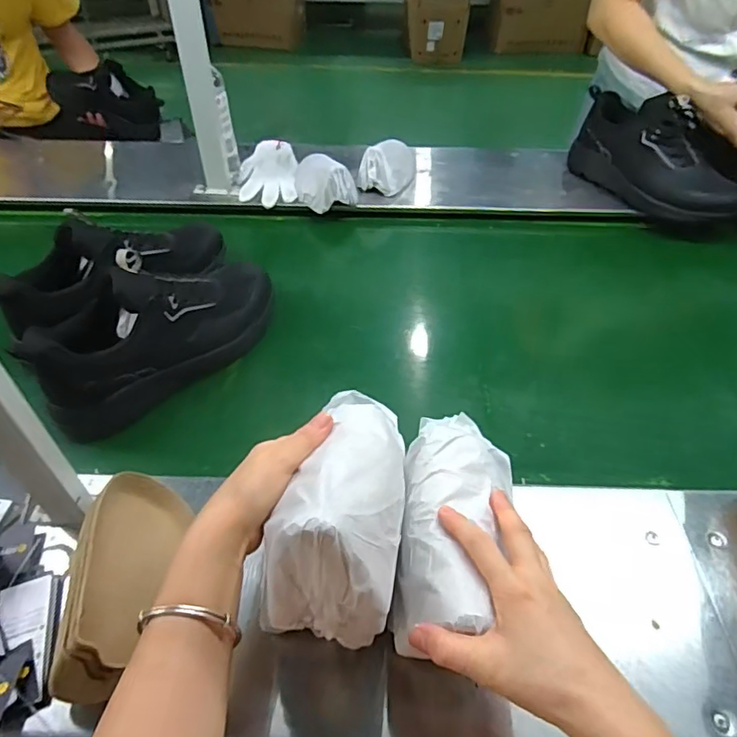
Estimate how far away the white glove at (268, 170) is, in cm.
103.2
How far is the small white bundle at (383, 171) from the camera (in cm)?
98.4
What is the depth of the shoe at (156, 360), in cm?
66.8
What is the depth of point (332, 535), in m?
0.36
